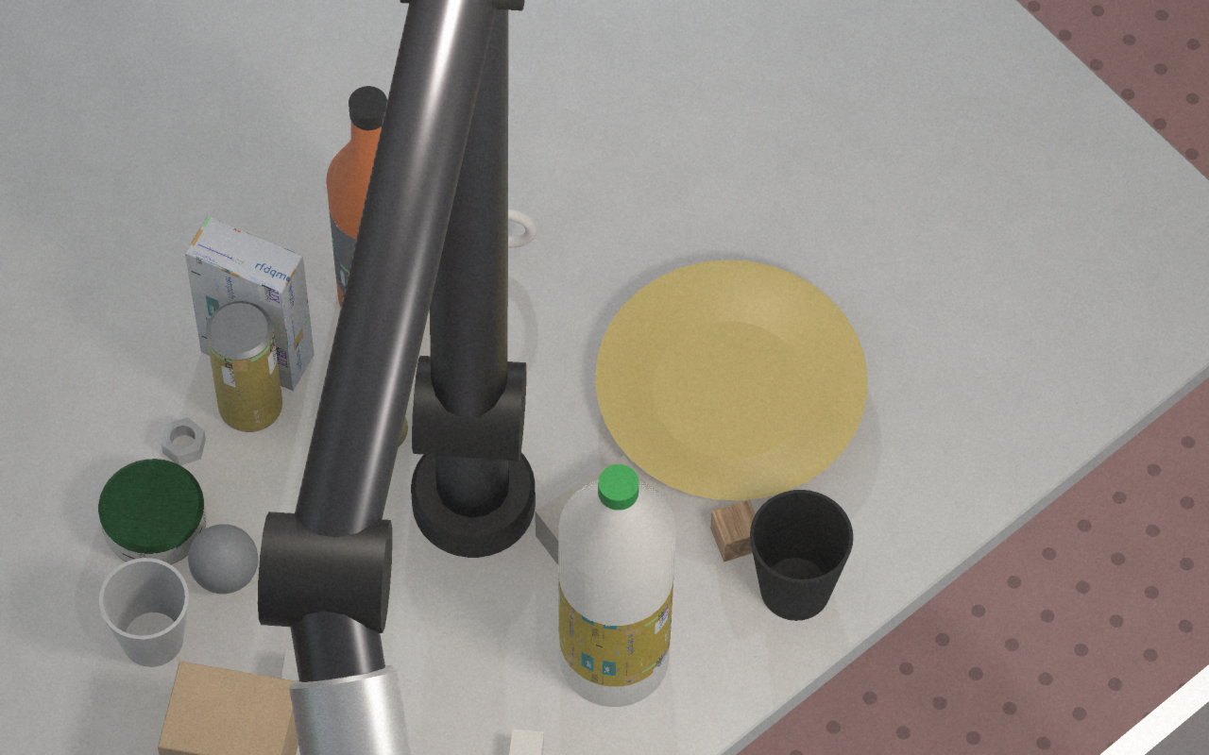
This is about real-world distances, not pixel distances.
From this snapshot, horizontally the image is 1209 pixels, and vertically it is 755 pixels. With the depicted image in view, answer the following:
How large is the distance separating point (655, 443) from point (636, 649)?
24.6cm

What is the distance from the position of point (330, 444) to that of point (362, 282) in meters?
0.111

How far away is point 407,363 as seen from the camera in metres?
2.765

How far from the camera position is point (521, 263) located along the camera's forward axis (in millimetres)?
3449

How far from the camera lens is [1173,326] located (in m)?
3.427

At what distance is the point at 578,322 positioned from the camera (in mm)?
3424

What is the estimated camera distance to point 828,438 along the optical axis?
3.356 metres

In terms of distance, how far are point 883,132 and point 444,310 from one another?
59.9 centimetres

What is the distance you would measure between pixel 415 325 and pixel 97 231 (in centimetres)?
76.2

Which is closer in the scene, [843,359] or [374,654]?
[374,654]

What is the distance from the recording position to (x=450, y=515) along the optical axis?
3299mm

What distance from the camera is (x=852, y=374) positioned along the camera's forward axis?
3.381 meters

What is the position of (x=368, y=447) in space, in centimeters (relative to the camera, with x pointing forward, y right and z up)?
(275.5, -15.8, -4.7)

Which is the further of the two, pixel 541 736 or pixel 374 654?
pixel 541 736

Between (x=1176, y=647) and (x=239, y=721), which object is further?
(x=1176, y=647)

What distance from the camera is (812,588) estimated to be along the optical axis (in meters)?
3.222

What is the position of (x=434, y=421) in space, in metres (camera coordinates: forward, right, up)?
(3.159, -0.131, -0.034)

